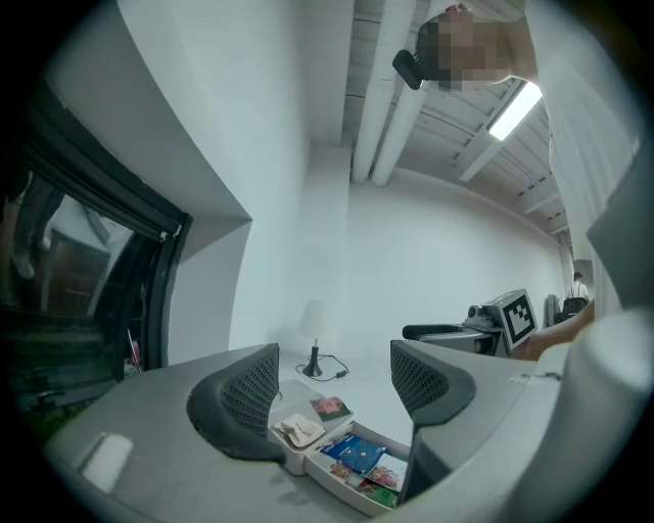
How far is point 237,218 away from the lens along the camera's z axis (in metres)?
0.471

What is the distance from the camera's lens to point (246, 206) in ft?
1.408

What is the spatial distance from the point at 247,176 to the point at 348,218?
1078mm

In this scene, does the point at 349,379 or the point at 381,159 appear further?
the point at 381,159

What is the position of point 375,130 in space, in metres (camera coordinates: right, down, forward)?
(0.354, -1.008, 0.931)

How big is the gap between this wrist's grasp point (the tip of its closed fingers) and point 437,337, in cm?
13.9

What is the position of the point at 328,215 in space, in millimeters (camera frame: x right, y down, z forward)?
(-3, -376, 1182)

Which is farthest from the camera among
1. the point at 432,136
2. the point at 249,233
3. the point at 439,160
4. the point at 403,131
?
the point at 439,160

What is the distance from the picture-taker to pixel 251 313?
545mm

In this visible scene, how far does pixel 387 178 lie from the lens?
1420 millimetres

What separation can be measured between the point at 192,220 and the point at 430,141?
2227mm

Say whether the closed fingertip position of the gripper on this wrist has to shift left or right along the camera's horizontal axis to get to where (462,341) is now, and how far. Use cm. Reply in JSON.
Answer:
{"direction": "right", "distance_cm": 15.5}

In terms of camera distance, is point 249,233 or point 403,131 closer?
point 249,233

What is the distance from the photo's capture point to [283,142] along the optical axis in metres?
0.603

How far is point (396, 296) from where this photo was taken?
117.2cm

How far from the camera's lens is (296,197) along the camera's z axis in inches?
41.07

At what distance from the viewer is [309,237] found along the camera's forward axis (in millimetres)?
1124

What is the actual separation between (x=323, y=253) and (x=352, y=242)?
1.091 ft

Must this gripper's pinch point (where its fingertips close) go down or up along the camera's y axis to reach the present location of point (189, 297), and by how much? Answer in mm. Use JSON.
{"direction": "down", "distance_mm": 66}

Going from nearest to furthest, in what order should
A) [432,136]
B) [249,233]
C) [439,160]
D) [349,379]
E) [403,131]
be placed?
1. [249,233]
2. [349,379]
3. [403,131]
4. [432,136]
5. [439,160]

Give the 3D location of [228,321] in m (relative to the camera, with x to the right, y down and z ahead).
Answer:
(-0.304, 0.178, 0.402)

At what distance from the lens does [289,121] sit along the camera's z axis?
610mm

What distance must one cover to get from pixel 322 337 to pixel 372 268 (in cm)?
77.8

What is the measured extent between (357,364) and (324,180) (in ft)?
4.661

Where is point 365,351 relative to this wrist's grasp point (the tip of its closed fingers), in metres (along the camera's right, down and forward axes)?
(0.264, 0.616, 0.934)

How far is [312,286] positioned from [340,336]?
16.85 inches
